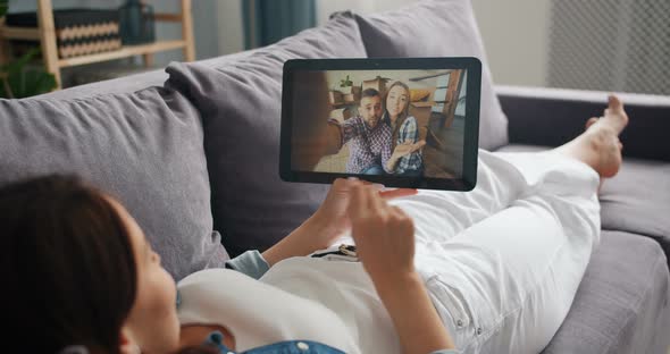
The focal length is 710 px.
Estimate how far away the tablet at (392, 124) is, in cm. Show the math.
Endpoints: (280, 121), (480, 121)
Actual size ≈ 28.9 cm
Size in the image = 480 − 280 = 200 px
Depth = focal length × actual size ÷ size in the image = 710 × 28.9 ÷ 200 = 102.6 cm
